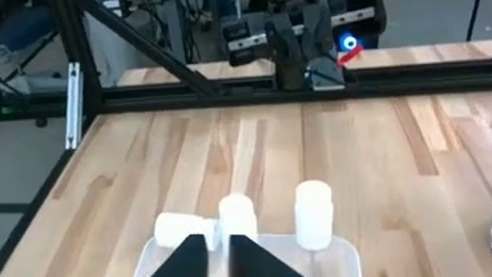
the white cap @ (313,208) L/R = right
